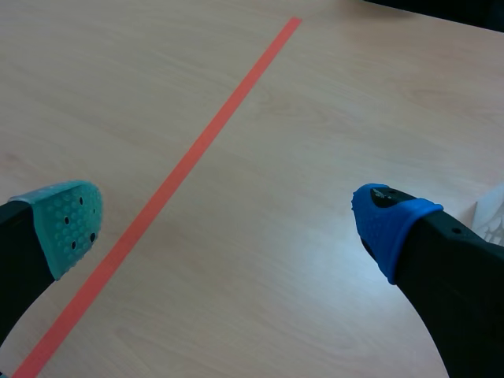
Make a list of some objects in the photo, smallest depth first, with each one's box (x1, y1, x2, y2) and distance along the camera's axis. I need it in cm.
black object: [370, 187, 504, 378], 7.2 cm
black object: [0, 201, 54, 345], 8.0 cm
red tape strip: [12, 17, 302, 378], 31.4 cm

